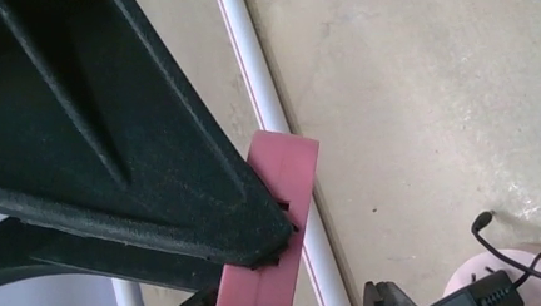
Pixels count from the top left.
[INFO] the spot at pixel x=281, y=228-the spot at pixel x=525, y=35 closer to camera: the spot at pixel x=281, y=228
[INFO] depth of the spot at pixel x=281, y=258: 115 mm
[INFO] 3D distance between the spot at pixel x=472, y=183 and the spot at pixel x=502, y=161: 26 mm
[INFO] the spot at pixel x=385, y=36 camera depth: 424 mm
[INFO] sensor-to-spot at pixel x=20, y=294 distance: 706 mm
